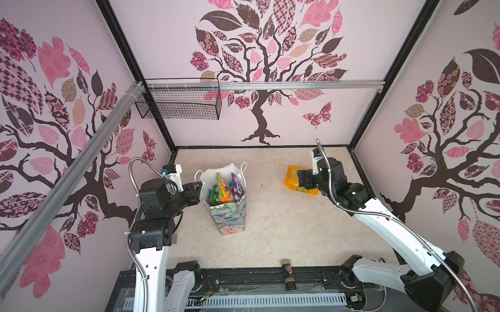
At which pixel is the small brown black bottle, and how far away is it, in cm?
(287, 266), 75.7 cm
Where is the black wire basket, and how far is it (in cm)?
(166, 97), 95.6 cm
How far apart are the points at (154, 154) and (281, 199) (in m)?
0.743
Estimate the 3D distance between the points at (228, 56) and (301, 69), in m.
0.348
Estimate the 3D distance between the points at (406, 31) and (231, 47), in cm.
75.6
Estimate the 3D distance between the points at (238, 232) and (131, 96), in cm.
76.0
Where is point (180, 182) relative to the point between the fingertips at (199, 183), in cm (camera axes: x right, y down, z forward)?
-3.0, -1.4, -10.4
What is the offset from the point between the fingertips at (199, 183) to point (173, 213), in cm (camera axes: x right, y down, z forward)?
-2.8, 6.9, -15.7
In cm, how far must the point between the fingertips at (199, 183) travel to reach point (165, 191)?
19.5
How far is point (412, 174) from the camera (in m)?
0.810
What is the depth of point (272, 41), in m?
0.806
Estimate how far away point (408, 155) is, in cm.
83.3
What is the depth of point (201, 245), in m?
0.849
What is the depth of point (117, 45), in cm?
76.6
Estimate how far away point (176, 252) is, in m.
0.829
